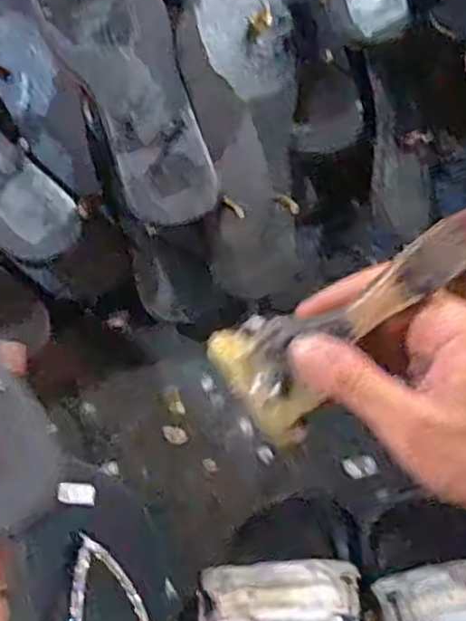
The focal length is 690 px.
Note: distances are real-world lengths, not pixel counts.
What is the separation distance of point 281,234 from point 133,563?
270 mm

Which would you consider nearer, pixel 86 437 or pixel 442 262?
pixel 442 262

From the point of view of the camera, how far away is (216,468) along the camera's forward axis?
0.539 metres

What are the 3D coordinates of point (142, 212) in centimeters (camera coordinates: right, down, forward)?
(-6.5, -7.1, 48.6)

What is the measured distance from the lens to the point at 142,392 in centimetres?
53.8

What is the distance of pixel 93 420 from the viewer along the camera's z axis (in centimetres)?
52.4

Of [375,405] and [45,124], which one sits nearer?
[375,405]

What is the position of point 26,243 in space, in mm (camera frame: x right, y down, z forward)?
(-145, -47, 472)

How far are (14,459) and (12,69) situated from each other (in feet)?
0.969

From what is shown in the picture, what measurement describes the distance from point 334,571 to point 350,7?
409 mm

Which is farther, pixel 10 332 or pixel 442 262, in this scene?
pixel 10 332

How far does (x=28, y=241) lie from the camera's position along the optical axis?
0.472 metres

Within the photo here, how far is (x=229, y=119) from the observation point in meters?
0.509

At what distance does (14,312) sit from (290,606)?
28.2 centimetres

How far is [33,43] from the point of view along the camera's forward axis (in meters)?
0.516

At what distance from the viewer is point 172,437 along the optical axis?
538mm

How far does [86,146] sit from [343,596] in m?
0.373

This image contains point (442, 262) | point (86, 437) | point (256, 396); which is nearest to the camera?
point (442, 262)

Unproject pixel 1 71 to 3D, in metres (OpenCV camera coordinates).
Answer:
(-0.179, -0.185, 0.512)

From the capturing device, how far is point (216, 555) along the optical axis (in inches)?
20.71

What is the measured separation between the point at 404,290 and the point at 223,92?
0.259 m

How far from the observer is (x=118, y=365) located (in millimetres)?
534

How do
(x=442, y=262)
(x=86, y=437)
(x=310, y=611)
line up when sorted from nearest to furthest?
(x=442, y=262), (x=310, y=611), (x=86, y=437)
